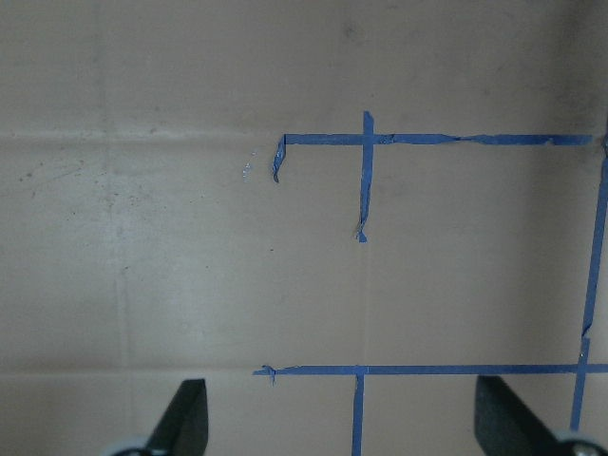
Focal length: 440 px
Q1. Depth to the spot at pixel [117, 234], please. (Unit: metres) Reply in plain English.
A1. I'd estimate 0.44m.

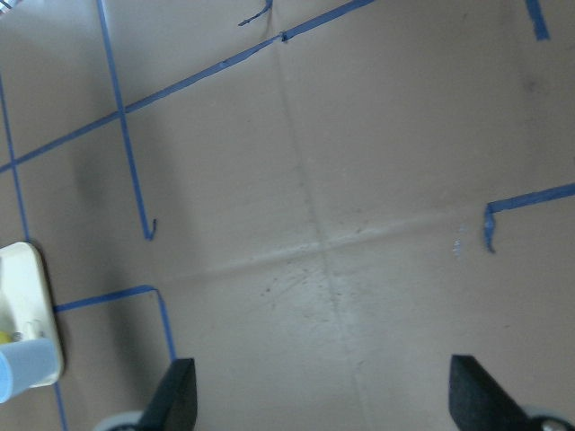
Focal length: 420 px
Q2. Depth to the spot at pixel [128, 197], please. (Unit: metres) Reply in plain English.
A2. I'd estimate 0.57m.

